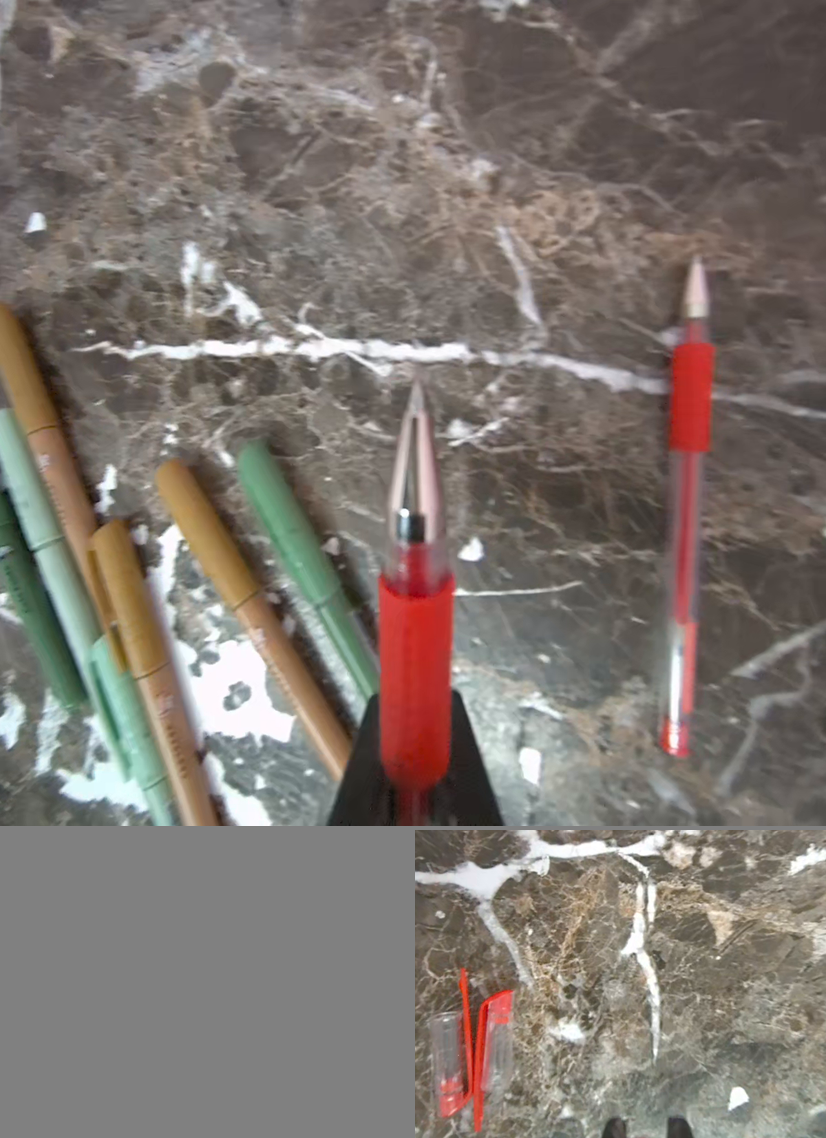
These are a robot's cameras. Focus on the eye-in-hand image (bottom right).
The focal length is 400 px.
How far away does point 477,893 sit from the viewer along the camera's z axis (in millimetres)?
163

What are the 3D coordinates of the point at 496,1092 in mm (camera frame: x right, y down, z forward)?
(-49, 39, 176)

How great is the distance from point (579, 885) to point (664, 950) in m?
0.04

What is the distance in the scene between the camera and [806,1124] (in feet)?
0.66

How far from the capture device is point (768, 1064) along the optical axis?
0.19m

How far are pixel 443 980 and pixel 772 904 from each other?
0.476ft

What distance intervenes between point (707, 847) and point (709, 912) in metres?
0.03

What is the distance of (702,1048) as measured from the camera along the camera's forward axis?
0.19m

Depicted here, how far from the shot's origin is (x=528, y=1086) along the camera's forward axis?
17.7cm

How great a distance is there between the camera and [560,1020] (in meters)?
0.17

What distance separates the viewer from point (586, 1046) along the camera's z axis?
0.18m

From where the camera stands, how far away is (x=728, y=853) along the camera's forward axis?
0.17 m

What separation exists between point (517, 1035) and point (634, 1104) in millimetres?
57

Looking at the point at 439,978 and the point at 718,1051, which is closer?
the point at 439,978

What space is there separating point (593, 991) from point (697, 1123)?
73 millimetres

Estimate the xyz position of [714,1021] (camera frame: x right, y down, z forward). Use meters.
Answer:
(0.043, 0.015, 0.186)

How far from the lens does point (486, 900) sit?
164mm

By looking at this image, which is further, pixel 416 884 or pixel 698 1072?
pixel 698 1072

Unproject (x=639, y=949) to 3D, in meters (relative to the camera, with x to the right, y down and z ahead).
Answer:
(0.009, -0.015, 0.176)

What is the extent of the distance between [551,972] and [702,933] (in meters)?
0.07
